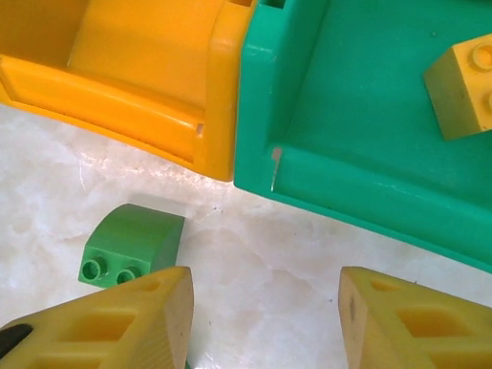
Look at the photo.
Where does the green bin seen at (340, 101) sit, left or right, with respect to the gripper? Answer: right
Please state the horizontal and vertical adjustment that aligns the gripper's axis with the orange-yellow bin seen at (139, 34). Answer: left by 6.3 centimeters, then up by 3.9 centimeters
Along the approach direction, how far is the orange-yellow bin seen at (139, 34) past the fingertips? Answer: 12.7 centimeters
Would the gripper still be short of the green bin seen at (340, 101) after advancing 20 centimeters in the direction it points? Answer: no
